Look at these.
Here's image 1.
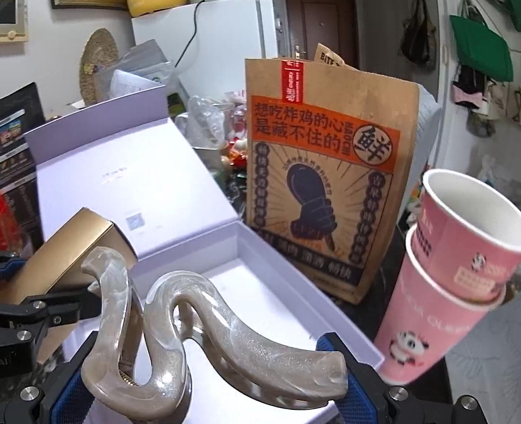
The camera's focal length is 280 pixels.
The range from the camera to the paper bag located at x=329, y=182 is 250 mm.
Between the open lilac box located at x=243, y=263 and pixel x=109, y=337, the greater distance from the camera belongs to the open lilac box located at x=243, y=263.
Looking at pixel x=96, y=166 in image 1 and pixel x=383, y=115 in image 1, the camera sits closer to pixel x=383, y=115 in image 1.
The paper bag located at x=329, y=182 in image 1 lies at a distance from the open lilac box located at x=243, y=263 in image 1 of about 153 mm.
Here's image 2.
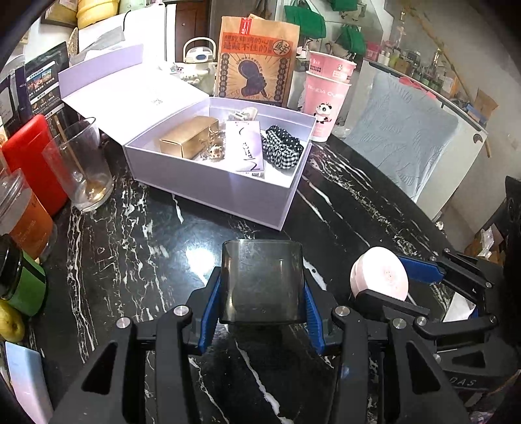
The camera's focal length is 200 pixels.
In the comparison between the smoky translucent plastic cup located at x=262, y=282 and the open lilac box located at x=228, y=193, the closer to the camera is the smoky translucent plastic cup.
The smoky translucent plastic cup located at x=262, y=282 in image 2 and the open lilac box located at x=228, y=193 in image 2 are 129 mm apart.
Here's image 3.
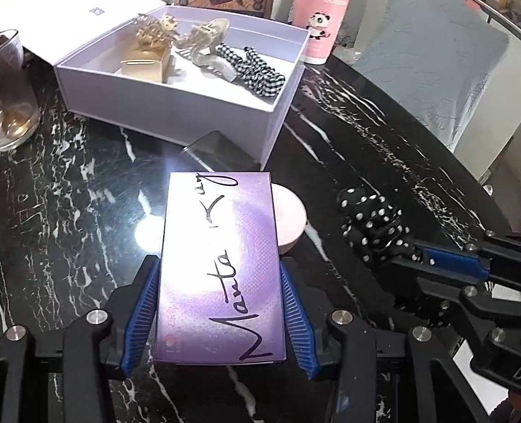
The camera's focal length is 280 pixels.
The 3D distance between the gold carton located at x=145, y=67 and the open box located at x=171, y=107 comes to 89 mm.
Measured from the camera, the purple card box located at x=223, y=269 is 112 mm away.
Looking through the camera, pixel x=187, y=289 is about 105 mm away.
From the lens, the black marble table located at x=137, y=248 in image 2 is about 182 mm away.
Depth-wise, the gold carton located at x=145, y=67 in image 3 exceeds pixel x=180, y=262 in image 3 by 136 mm.
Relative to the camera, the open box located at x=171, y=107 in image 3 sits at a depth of 207 mm.
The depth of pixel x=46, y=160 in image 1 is 320 mm.
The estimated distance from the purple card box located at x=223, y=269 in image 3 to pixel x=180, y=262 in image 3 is 18 mm.
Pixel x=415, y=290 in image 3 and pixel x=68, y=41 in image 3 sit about 363 mm from each other.
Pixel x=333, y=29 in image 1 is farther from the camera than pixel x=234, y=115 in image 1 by 2395 mm.
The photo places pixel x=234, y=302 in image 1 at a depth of 288 mm.
